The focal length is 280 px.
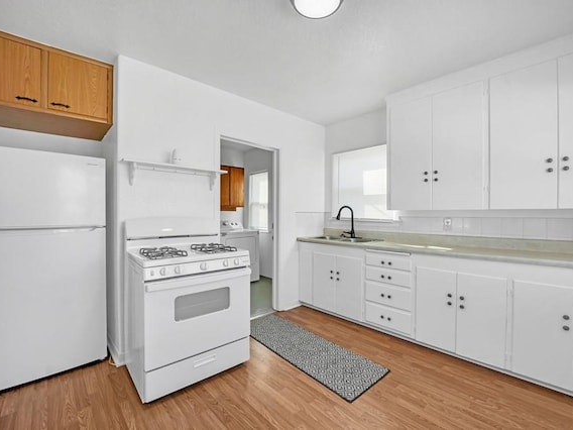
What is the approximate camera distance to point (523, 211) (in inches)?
93.2

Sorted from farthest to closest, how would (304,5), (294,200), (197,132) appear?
(294,200) > (197,132) > (304,5)

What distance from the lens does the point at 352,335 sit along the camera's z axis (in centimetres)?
280

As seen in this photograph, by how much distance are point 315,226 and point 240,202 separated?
2.01 meters

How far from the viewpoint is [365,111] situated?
11.4 ft

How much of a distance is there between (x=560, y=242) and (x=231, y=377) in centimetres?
283

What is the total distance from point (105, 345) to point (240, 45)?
103 inches

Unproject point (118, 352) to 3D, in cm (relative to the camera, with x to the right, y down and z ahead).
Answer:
(-136, 112, 233)

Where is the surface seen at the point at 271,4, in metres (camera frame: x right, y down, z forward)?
(-0.09, -1.28, 1.71)

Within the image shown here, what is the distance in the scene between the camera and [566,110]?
1.98m

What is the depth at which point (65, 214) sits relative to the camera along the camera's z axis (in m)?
2.19

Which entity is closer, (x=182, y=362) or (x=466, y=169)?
(x=182, y=362)

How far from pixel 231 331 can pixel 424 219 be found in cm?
228

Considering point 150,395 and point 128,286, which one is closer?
point 150,395

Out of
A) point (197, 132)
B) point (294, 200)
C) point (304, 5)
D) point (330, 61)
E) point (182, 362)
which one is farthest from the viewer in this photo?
point (294, 200)

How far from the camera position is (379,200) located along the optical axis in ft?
11.5

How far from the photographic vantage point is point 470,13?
173 cm

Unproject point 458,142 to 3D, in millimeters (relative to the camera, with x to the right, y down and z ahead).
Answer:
(1580, -662, 2509)

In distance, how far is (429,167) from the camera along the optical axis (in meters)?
2.71

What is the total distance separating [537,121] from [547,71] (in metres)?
0.37

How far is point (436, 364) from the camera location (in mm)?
2242

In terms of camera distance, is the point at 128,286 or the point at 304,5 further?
the point at 128,286

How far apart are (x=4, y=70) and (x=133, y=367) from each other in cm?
224
